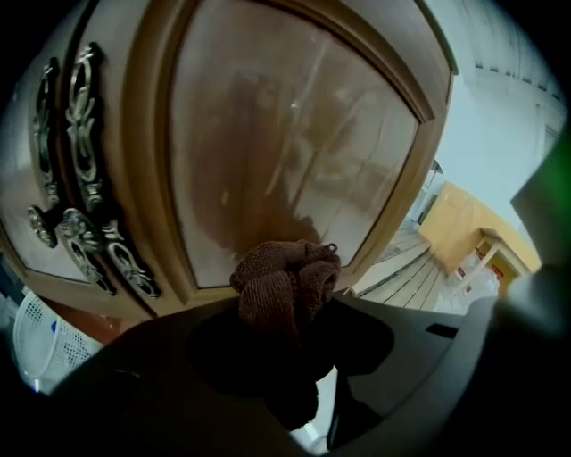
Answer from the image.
**Question:** What's nearer the camera in this picture, the smooth door panel at (285, 152) or the surface at (233, 268)? Use a full sentence.
**Answer:** Between the smooth door panel at (285, 152) and the surface at (233, 268), the one closer to the camera is the smooth door panel at (285, 152).

**Question:** depth from camera for the cloth at (287, 281)
Use a full sentence.
**Answer:** From the lens, the cloth at (287, 281) is about 7.1 cm away.

**Question:** What depth would a depth sensor at the camera report for the surface at (245, 197)? Use a full sentence.
**Answer:** The surface at (245, 197) has a depth from the camera of 7.1 cm.

**Question:** What is the depth value of the surface at (326, 239)? Use a full sentence.
**Answer:** The range from the camera to the surface at (326, 239) is 11.9 cm.

**Question:** Does the surface at (211, 201) fall at a range of less than 10 cm from the camera?
**Answer:** yes

**Question:** Is it more than 3.2 cm from the camera to the surface at (251, 178)?
**Answer:** yes

